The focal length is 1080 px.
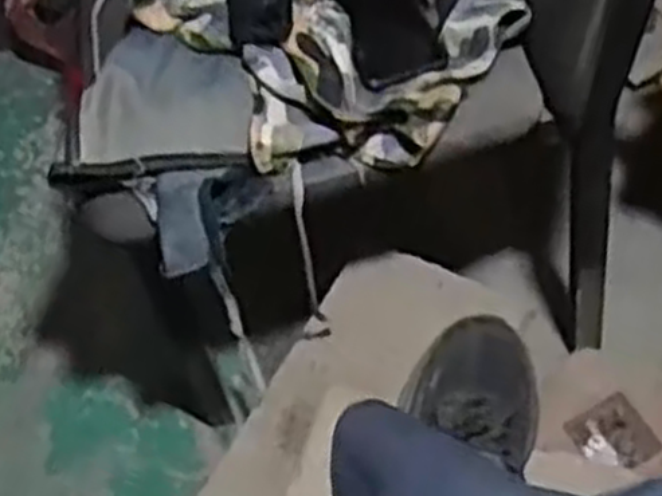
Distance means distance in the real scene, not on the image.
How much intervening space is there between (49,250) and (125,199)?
1.748 ft

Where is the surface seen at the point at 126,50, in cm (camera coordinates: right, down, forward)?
(-17.9, -17.4, 94.7)

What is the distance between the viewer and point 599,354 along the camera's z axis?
1.276 metres

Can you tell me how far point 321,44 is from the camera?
90.4 cm

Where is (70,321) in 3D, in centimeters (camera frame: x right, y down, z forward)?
(-33.0, 9.3, 136.2)

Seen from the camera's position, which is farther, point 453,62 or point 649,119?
point 649,119

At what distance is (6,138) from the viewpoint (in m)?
1.557

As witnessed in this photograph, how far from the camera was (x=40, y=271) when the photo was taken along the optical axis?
1.425 m

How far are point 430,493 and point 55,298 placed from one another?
41.10 inches

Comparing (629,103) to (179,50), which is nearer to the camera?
(179,50)

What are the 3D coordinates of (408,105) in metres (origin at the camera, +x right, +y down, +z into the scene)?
(0.064, -0.118, 0.893)

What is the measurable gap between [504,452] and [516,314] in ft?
1.124

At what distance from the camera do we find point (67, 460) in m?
1.276

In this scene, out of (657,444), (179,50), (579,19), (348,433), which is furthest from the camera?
(657,444)

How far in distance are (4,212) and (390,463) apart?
1.140 metres

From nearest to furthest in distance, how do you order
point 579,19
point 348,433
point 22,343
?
point 348,433
point 579,19
point 22,343

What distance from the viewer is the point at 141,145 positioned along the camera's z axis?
895mm

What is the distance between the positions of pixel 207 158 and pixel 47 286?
0.604 meters

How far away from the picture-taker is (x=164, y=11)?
0.968 metres

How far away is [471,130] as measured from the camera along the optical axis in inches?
36.94

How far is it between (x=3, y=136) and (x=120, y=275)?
35.1 cm

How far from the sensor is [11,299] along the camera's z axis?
1408 millimetres
